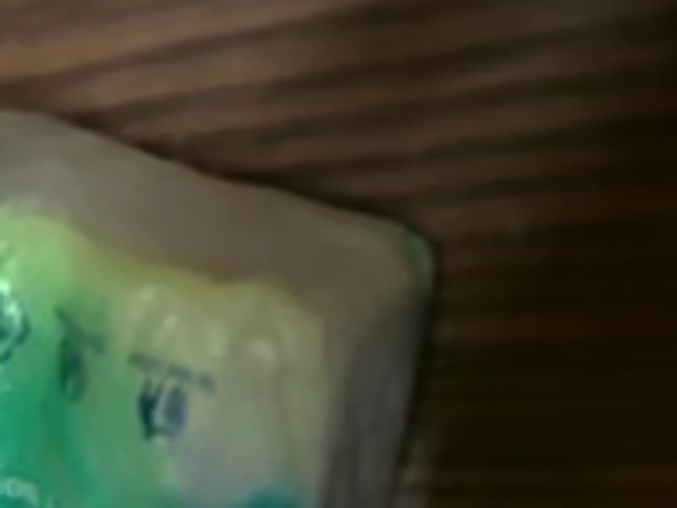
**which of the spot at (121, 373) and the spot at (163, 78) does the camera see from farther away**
the spot at (163, 78)

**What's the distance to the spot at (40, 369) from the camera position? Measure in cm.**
8.2 cm

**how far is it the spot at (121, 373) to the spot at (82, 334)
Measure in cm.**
0.4 cm

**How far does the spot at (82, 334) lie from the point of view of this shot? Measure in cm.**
8.0 cm

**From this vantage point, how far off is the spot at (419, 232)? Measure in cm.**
9.7 cm

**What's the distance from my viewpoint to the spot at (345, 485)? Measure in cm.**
8.9 cm

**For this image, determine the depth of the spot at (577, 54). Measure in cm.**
8.9 cm

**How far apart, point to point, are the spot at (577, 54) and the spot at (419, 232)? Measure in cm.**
1.9 cm

